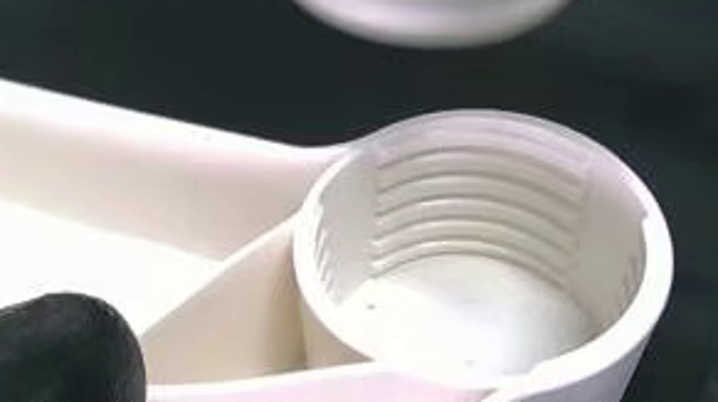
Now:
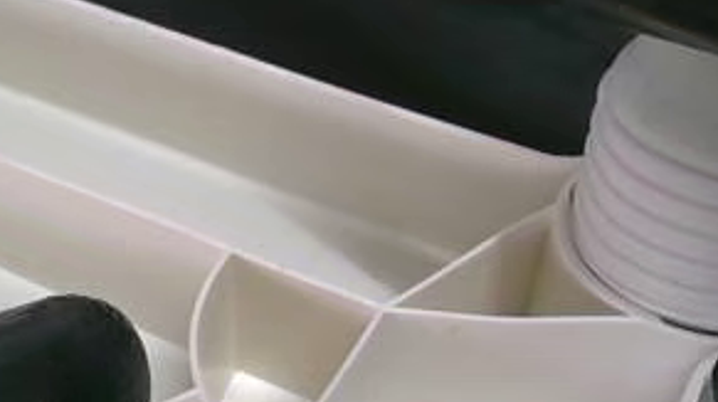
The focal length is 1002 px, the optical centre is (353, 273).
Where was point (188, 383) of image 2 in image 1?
out of view
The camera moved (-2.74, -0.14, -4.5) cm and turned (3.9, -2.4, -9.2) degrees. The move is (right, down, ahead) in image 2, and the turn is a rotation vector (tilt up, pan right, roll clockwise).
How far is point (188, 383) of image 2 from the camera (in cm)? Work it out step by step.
Same point in image 1: out of view, so can't triangulate
Depth ≈ 22.9 cm
